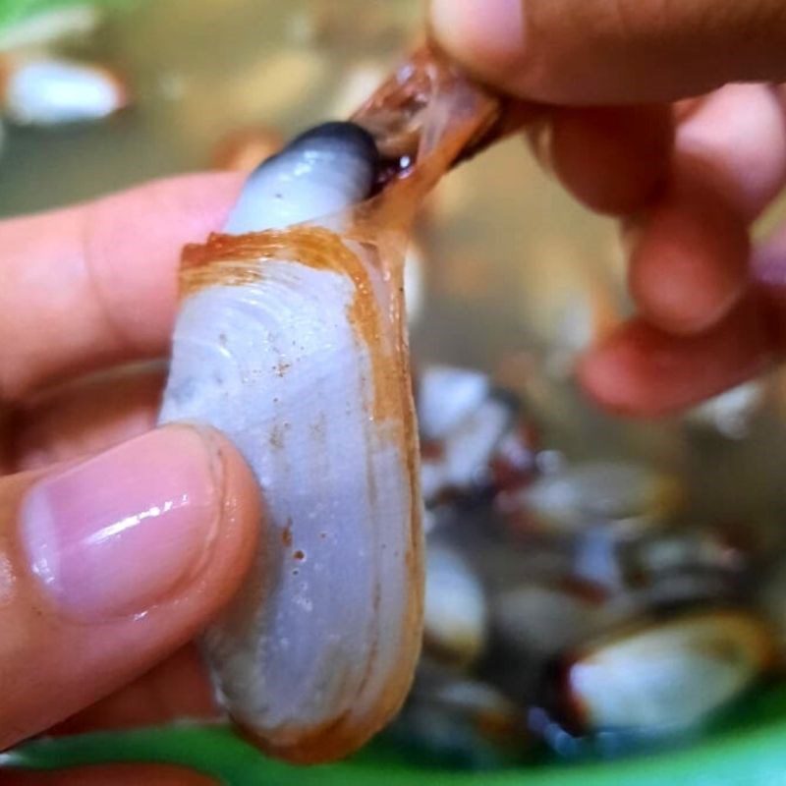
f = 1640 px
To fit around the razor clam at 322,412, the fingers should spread 0.8 inches.
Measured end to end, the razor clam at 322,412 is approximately 2.1 inches.
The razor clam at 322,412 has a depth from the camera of 5.0 inches.
